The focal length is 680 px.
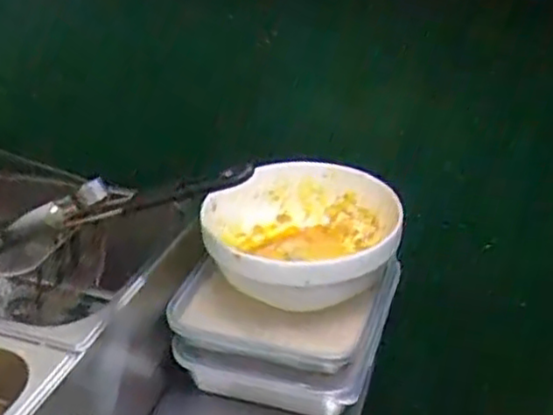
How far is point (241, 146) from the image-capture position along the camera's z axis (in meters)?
0.884

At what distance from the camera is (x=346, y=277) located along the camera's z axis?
64.0cm

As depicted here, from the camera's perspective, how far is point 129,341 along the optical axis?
0.722 meters

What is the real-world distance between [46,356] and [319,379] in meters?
0.255

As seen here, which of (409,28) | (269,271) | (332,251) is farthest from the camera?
(332,251)

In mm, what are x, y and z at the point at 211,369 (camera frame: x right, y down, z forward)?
(-66, 165, 699)

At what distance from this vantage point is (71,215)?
0.658m

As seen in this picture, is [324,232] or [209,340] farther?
[324,232]

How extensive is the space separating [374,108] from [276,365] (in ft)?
0.938

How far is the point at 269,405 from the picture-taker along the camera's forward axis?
70.9 cm

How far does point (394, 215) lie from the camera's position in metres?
0.706

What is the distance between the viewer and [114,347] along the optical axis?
2.359 feet

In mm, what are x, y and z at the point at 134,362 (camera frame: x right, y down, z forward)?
(-151, 165, 731)

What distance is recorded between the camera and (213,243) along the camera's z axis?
0.655 metres

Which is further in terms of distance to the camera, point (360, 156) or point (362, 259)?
point (360, 156)

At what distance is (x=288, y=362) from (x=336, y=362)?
53 mm

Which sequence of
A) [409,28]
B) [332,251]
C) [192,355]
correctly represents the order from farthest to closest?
[332,251] → [192,355] → [409,28]

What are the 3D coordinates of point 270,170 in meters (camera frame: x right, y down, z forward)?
(-0.006, -0.042, 0.781)

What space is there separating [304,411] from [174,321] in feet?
0.526

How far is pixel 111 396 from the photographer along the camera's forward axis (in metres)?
0.733

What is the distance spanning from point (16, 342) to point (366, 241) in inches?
14.64

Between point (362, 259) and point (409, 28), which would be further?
point (362, 259)

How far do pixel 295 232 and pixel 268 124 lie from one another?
0.478ft
